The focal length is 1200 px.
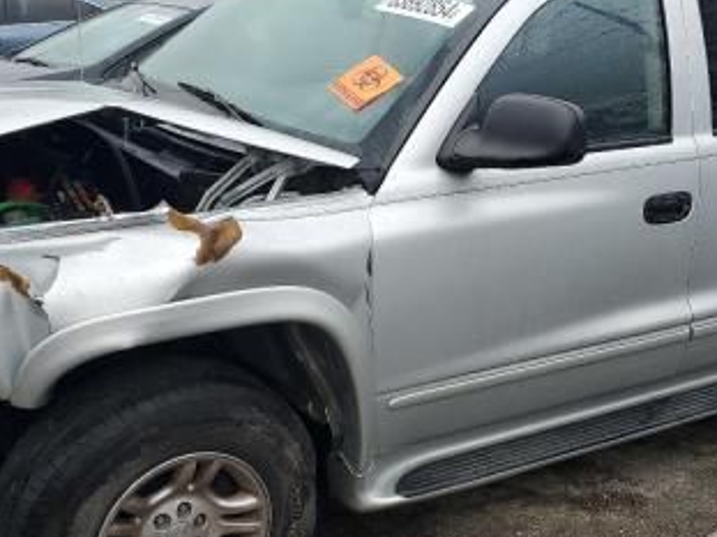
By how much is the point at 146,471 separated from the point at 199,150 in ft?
3.50

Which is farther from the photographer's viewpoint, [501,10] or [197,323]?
[501,10]

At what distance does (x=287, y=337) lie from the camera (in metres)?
3.17

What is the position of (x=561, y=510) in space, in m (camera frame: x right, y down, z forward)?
(0.68, 0.81, 4.00)

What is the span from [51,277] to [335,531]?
1.51 metres

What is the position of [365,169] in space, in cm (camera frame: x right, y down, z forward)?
(2, -26, 320)

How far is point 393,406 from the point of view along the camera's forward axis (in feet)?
10.7

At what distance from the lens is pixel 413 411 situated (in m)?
3.31

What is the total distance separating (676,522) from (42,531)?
2125mm

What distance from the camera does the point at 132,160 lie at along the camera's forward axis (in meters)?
3.73

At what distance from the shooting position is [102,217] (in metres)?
3.12

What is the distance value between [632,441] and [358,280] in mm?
1621

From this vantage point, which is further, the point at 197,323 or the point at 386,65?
the point at 386,65

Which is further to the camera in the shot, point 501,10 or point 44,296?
point 501,10

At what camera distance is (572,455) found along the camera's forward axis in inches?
148

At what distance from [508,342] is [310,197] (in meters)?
0.73

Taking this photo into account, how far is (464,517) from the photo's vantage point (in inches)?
155

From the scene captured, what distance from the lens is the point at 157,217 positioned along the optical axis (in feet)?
9.76

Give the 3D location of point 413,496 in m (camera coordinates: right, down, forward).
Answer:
(0.16, 0.65, 3.39)

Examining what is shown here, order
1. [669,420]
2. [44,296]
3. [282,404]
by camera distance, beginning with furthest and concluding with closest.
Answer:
1. [669,420]
2. [282,404]
3. [44,296]

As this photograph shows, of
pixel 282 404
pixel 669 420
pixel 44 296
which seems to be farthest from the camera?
pixel 669 420

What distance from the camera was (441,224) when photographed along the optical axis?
3222 mm

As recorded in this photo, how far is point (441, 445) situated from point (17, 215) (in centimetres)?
139
